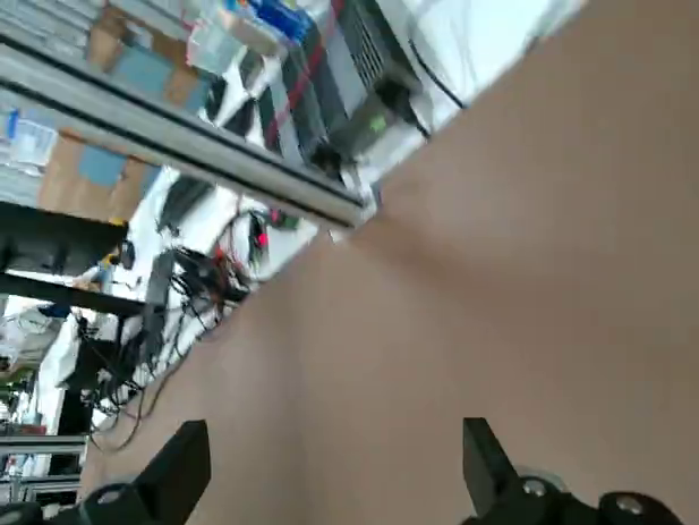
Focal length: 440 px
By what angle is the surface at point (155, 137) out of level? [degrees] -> 84 degrees
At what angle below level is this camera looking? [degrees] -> 36 degrees
